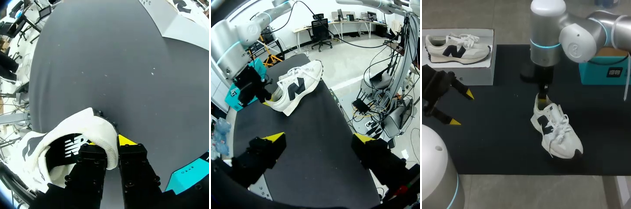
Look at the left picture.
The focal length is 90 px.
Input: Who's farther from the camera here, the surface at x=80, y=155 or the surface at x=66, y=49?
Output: the surface at x=66, y=49
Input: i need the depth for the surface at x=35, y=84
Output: 0.212m
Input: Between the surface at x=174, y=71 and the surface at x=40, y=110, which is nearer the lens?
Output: the surface at x=174, y=71
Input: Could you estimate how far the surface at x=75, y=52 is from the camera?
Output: 0.193m
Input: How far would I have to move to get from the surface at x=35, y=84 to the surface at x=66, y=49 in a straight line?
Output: 0.132m
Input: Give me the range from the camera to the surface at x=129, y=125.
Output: 0.180m
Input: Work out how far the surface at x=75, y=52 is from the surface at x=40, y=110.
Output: 0.179m
